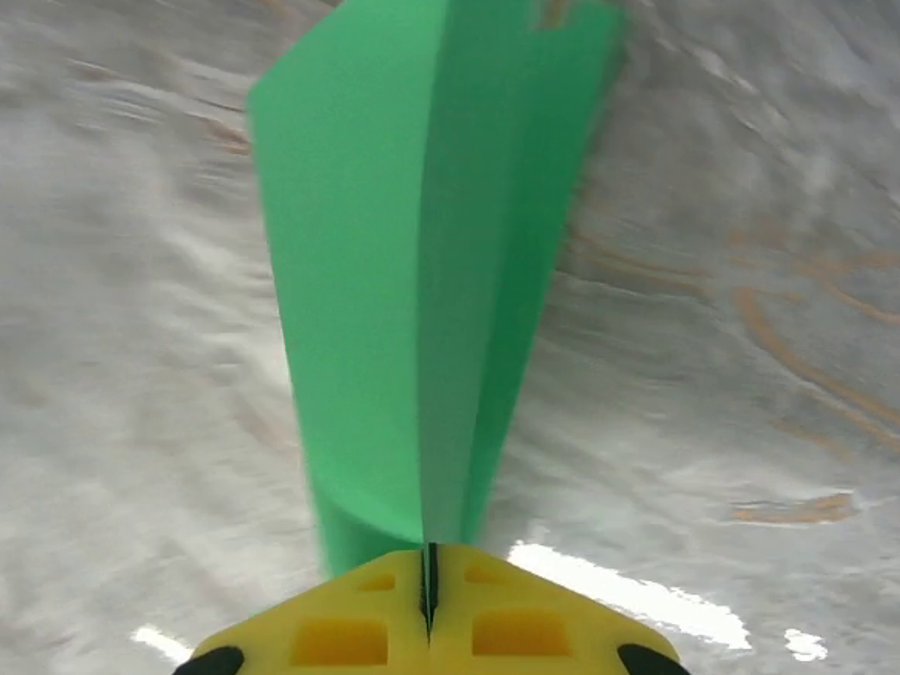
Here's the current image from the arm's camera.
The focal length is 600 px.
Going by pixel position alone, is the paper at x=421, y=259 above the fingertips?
yes
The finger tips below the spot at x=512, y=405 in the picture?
yes
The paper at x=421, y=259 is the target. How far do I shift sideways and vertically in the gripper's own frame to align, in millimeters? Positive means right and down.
(-1, -28)
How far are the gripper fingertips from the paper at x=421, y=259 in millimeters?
83
